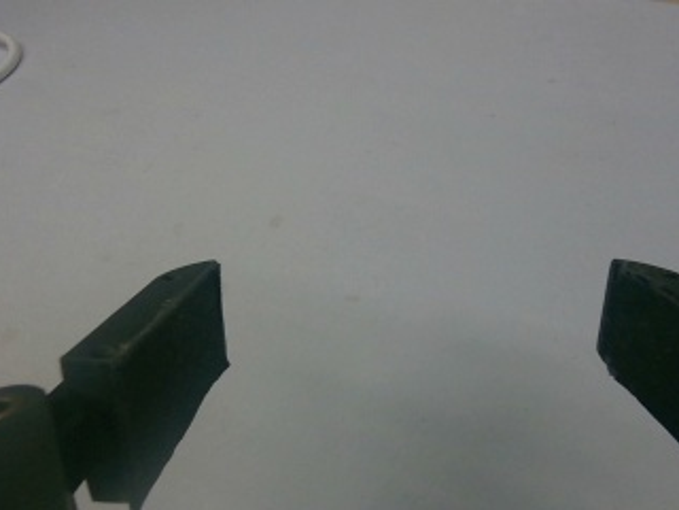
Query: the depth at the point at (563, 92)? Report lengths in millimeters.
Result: Depth: 262 millimeters.
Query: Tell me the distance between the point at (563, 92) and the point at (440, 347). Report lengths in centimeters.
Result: Close to 18.5 centimeters.
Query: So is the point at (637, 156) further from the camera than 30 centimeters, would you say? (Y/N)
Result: N
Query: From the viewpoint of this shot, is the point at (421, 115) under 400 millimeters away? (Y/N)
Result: Y
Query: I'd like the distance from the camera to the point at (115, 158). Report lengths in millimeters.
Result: I'd say 271 millimeters.
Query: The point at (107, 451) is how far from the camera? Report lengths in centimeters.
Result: Looks like 6.6 centimeters.
